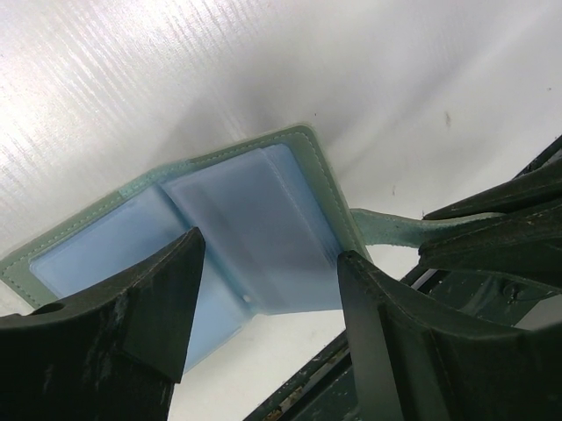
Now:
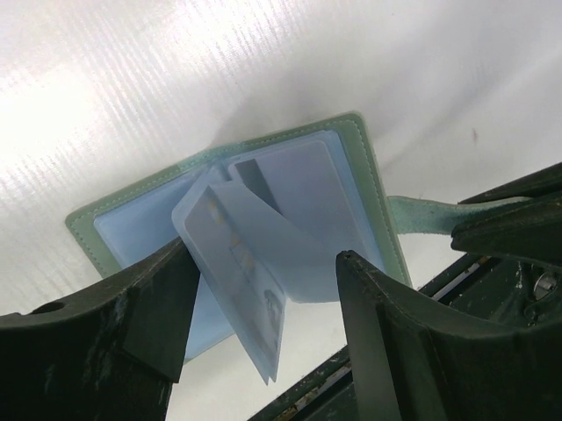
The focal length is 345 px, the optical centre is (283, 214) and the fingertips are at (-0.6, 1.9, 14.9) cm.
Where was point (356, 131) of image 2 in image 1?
[308, 143]
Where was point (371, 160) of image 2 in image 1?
[327, 174]
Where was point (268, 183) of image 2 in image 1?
[217, 205]
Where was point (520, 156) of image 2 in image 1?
[497, 136]
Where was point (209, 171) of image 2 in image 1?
[155, 195]
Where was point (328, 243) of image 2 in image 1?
[293, 258]
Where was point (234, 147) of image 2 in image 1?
[180, 166]
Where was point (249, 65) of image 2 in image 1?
[192, 63]
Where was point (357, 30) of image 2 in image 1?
[311, 12]
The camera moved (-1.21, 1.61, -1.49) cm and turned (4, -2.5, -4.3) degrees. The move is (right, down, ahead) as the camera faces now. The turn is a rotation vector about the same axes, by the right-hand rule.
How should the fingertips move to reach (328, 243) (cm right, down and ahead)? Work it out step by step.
Match in image 1: (293, 258)
Lens distortion: small
Without the rotation = (293, 258) rotated by (-4, 2.5, 4.3) degrees = (304, 284)
Shift in y = 284 - 243 = 41 px
Pixels from centre = 284 - 214 = 70 px
Depth = (focal length * move down - pixels from centre * move ahead) / shift = (345 * 1.61 - 70 * (-1.49)) / 41 = (555.45 - (-104.3)) / 41 = 659.75 / 41 = 16.1 cm
Right of the camera = (x - centre x) * depth / focal length = (328 - 283) * 16.1 / 345 = 2.1 cm
Down from the camera = (y - centre y) * depth / focal length = (243 - 214) * 16.1 / 345 = 1.4 cm
From the fingertips = (right, down, depth) - fingertips = (2.1, 1.4, 16.1) - (-0.6, 1.9, 14.9) = (2.7, -0.5, 1.2) cm
If I closed now, would that point be between the fingertips? maybe
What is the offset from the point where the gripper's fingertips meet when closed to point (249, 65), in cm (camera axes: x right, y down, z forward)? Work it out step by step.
Match in image 1: (192, 63)
Lens distortion: small
Without the rotation = (192, 63) rotated by (-4, 2.5, 4.3) degrees = (220, 87)
Shift in x = 220 - 249 = -29 px
Pixels from centre = 220 - 283 = -63 px
Depth = (focal length * move right - pixels from centre * move ahead) / shift = (345 * (-1.21) - (-63) * (-1.49)) / (-29) = (-417.45 - 93.87) / (-29) = -511.32 / (-29) = 17.6 cm
Right of the camera = (x - centre x) * depth / focal length = (249 - 283) * 17.6 / 345 = -1.7 cm
Down from the camera = (y - centre y) * depth / focal length = (65 - 214) * 17.6 / 345 = -7.6 cm
From the fingertips = (right, down, depth) - fingertips = (-1.7, -7.6, 17.6) - (-0.6, 1.9, 14.9) = (-1.1, -9.5, 2.7) cm
If I closed now, would that point be between the fingertips? no
